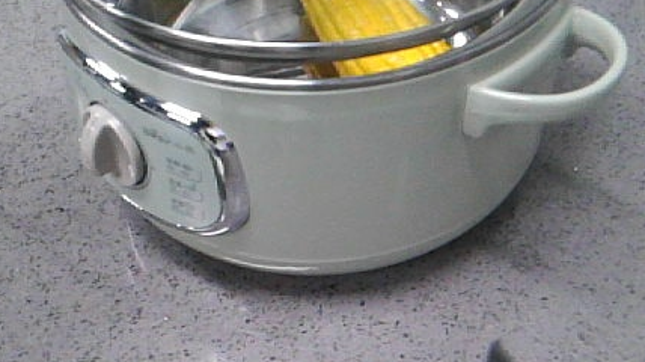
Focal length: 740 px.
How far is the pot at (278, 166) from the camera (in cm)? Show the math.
True size ≈ 22.8 cm
Edges: (68, 76), (620, 76)
Size in the image = 620 - 68 = 552 px
Depth = focal length · true size / size in the image = 740 · 22.8 / 552 = 30.6 cm
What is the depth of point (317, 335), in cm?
35.8
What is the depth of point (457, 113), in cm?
29.2
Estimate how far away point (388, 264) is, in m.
0.354
